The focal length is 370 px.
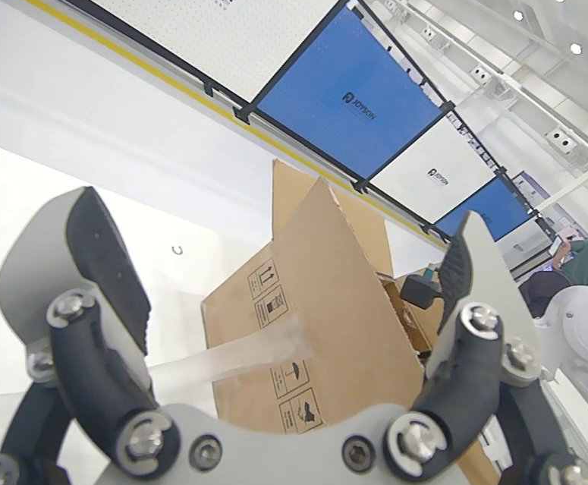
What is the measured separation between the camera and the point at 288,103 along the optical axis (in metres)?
2.65

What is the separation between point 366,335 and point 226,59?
7.833 feet

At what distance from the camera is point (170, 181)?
163.5cm

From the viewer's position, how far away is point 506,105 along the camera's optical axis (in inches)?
317.59

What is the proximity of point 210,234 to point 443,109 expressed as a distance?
305.1cm

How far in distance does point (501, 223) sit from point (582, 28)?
6196 mm

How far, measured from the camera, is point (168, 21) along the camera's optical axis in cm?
198.5

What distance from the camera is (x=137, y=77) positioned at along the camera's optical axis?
1.91 meters

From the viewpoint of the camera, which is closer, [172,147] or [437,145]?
[172,147]

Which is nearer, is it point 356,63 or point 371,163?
point 356,63

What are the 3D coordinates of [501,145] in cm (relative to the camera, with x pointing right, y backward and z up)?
(469.4, -807.5, 219.0)

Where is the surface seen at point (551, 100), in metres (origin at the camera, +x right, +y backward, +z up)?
(5.987, -8.050, 3.262)

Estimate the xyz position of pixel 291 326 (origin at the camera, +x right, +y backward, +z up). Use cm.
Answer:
(-0.2, -38.3, -8.6)

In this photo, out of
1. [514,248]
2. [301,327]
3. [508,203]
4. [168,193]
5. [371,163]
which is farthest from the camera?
[514,248]

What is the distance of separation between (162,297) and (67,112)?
1333mm

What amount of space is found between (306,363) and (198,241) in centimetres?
31.6

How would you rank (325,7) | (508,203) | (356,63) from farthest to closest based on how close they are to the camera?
(508,203)
(356,63)
(325,7)

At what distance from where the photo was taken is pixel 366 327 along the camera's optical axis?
31.4cm

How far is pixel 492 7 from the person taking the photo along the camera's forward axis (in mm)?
8216

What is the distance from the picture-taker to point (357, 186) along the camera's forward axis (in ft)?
11.64

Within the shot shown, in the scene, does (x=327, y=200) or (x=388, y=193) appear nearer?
(x=327, y=200)

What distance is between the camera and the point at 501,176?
4.06m

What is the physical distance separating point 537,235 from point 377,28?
4670mm
